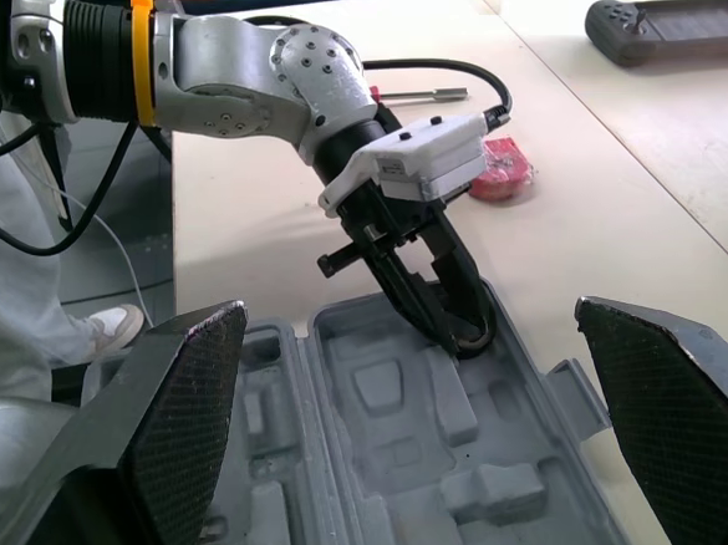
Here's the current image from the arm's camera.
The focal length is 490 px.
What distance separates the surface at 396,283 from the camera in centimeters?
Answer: 28.1 centimetres
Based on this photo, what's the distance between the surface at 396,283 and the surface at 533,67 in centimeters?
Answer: 36.6 centimetres
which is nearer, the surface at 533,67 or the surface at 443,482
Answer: the surface at 443,482
